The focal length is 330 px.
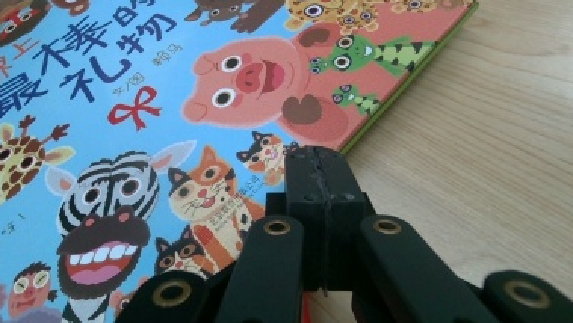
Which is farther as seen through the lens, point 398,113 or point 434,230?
point 398,113

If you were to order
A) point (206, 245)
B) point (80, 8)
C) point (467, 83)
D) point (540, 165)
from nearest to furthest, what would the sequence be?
1. point (206, 245)
2. point (540, 165)
3. point (467, 83)
4. point (80, 8)

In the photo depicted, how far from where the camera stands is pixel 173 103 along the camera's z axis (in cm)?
13.8

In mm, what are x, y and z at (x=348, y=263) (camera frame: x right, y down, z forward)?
(14, 24, 77)

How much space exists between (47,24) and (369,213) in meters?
0.209

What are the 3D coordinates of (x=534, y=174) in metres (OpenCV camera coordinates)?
(0.087, 0.005, 0.116)

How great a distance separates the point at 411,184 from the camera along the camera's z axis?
0.403 ft

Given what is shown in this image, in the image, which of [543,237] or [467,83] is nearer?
[543,237]

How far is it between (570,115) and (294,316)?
0.135 metres

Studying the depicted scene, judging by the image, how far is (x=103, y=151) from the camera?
0.430 feet

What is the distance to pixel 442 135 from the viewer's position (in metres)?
0.130

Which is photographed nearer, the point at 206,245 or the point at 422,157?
the point at 206,245

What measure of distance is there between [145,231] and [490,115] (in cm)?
13.6

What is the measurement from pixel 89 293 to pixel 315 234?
0.256ft

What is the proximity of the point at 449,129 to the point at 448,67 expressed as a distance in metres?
0.033

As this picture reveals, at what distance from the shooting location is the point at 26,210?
4.88 inches

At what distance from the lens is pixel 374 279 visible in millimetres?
62

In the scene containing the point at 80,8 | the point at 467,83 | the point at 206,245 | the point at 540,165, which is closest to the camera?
the point at 206,245

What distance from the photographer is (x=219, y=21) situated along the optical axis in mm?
157

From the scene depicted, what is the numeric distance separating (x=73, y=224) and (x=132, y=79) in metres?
0.068

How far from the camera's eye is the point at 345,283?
7.8 centimetres

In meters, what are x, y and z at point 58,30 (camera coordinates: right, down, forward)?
(-0.127, -0.073, 0.179)

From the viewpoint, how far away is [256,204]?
0.320ft
